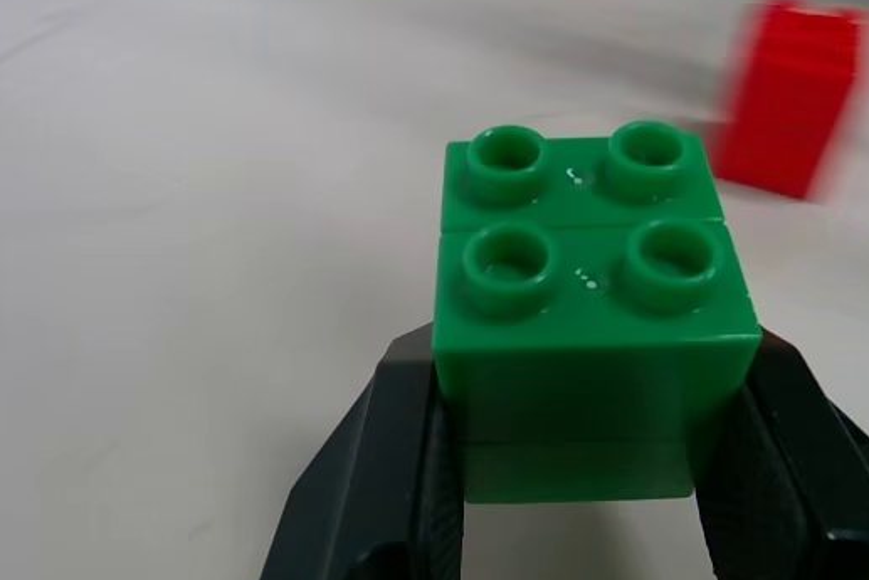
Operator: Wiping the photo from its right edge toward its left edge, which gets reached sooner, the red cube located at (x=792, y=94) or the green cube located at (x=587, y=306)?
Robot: the red cube
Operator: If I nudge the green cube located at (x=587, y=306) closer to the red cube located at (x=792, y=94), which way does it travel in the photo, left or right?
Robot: right
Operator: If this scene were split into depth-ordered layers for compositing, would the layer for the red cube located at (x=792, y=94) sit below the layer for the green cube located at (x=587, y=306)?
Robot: yes
